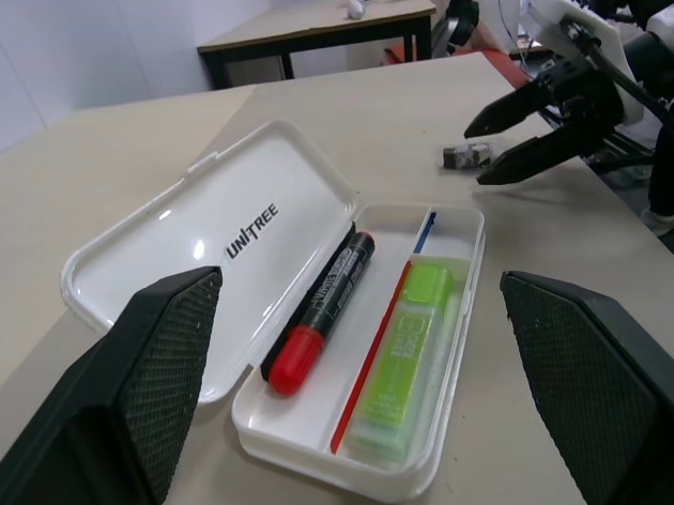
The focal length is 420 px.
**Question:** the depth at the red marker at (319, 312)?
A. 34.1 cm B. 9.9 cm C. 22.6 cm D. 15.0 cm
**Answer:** C

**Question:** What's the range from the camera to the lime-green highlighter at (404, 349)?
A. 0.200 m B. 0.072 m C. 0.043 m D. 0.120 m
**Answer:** A

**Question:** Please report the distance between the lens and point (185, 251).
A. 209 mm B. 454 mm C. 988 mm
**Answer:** A

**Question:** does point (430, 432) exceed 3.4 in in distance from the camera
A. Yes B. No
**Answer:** A

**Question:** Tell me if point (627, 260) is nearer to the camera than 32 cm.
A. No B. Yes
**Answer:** B

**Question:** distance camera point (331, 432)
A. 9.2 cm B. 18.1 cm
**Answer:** B

